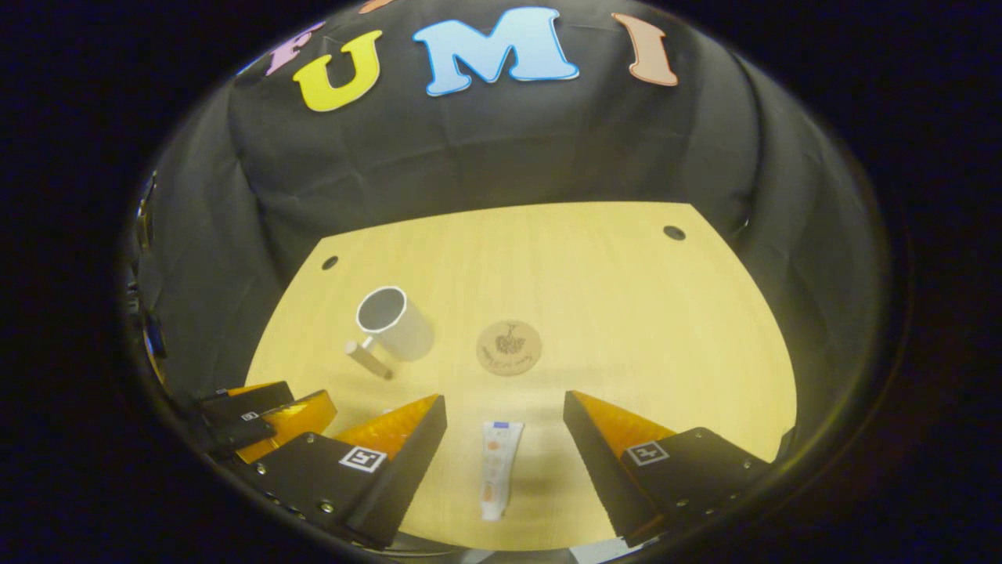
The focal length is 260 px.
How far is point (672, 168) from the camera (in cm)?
44.7
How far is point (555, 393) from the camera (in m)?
0.303
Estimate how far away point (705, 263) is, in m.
0.380
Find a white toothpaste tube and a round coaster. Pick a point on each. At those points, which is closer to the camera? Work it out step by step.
White toothpaste tube: pixel (502, 432), depth: about 28.1 cm
Round coaster: pixel (510, 345), depth: about 35.8 cm
Depths: 28.1 < 35.8
Answer: white toothpaste tube
